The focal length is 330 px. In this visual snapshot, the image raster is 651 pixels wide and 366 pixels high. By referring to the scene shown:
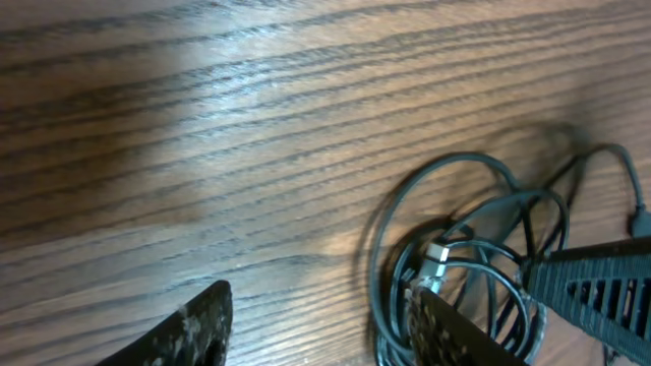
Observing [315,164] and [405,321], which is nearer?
[315,164]

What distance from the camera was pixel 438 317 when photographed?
0.074 m

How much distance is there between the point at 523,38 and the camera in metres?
0.158

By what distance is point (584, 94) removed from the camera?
19.4cm

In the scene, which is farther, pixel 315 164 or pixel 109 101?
pixel 315 164

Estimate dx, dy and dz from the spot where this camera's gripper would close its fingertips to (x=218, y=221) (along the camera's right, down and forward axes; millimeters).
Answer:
(-37, -21, 22)

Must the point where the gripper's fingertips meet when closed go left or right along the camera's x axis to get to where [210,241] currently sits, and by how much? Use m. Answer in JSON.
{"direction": "left", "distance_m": 0.040}

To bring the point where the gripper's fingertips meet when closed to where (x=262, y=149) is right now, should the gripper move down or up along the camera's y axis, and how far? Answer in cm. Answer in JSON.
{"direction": "up", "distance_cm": 4.6}

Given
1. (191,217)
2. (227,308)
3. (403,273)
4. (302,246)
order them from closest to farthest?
(227,308), (191,217), (302,246), (403,273)

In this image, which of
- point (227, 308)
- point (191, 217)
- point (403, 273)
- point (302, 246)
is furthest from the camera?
point (403, 273)

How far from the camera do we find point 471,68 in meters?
0.149

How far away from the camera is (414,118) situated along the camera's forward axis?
0.143 metres

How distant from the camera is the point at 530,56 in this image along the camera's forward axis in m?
0.164

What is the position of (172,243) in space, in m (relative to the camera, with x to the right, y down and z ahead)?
(-0.052, 0.020, 0.112)

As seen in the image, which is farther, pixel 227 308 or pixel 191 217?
pixel 191 217

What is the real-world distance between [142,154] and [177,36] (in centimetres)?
3.6

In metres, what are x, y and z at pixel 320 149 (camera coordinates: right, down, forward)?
(-0.002, -0.013, 0.127)

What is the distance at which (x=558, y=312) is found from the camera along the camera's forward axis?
0.480 ft

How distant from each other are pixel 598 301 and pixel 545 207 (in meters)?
0.083

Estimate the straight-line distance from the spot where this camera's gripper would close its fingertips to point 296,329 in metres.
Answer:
0.062

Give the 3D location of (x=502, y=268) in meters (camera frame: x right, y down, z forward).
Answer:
(0.111, 0.054, 0.207)

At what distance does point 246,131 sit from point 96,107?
4.3 cm

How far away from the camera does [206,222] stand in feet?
0.377

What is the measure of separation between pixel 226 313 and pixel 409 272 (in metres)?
0.103

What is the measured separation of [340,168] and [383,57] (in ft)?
0.151

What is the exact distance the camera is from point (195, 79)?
101mm
